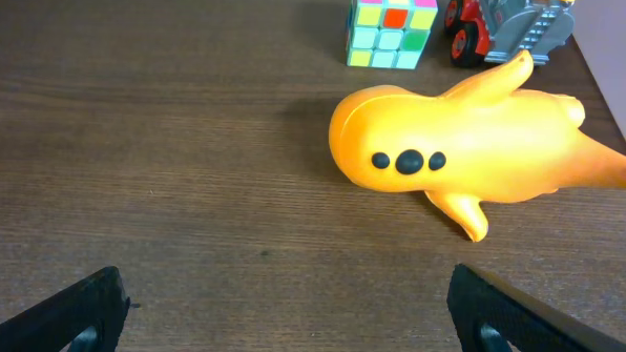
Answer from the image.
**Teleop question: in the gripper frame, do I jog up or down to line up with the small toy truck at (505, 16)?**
up

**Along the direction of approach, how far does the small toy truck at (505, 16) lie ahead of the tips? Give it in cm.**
approx. 18.0 cm

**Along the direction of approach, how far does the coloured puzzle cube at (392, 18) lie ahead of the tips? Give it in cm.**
approx. 19.5 cm

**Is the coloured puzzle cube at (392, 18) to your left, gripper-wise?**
no

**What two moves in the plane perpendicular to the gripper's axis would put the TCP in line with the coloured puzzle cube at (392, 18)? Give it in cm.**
right: 7.3 cm, up: 5.8 cm

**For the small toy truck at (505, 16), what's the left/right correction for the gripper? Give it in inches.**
right: 5.8 in

